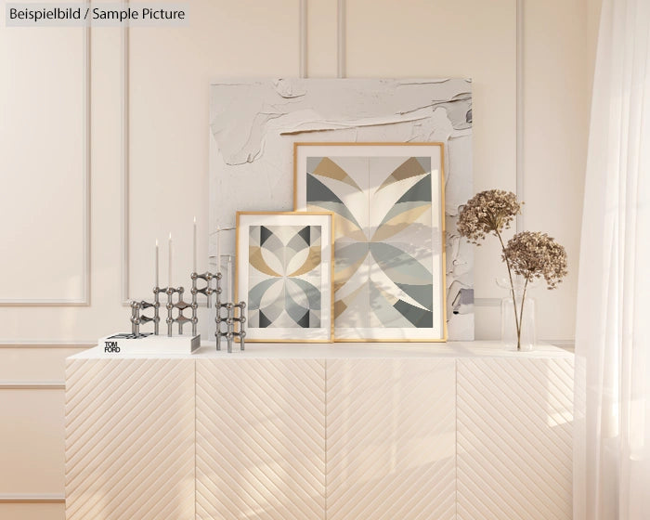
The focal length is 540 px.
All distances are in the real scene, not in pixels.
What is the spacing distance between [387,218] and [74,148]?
142 centimetres

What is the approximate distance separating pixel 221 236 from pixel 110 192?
0.55 metres

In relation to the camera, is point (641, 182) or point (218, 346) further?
point (218, 346)

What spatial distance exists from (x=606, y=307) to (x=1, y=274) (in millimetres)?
2441

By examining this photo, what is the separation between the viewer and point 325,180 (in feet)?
7.77

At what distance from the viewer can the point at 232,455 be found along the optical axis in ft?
6.37

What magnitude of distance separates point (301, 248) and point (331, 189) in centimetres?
29

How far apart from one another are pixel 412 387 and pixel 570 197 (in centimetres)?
115

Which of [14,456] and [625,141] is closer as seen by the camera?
[625,141]

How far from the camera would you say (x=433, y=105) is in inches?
93.3

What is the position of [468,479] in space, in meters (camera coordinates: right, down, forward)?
(0.51, 0.78, 1.94)

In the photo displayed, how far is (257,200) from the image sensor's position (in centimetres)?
238

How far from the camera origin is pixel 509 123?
241 centimetres

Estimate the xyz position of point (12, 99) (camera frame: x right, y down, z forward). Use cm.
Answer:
(-139, -71, 242)

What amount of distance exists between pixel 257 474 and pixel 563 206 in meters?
1.69

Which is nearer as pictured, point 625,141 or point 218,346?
point 625,141

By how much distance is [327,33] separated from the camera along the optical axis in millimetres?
2422

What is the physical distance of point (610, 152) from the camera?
1.80 meters

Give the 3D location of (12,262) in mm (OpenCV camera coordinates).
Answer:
(-1383, 10, 2412)

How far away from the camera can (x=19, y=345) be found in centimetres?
241

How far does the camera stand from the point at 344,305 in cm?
235
